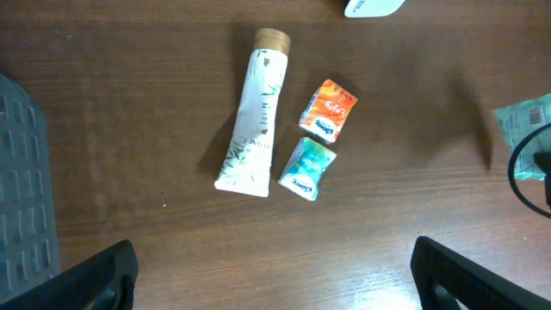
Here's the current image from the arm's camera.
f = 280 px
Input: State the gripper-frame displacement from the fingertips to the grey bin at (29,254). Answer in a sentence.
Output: To bring the fingertips to the grey bin, the gripper must move 9.2 inches to the left, 5.0 inches down and 4.9 inches forward.
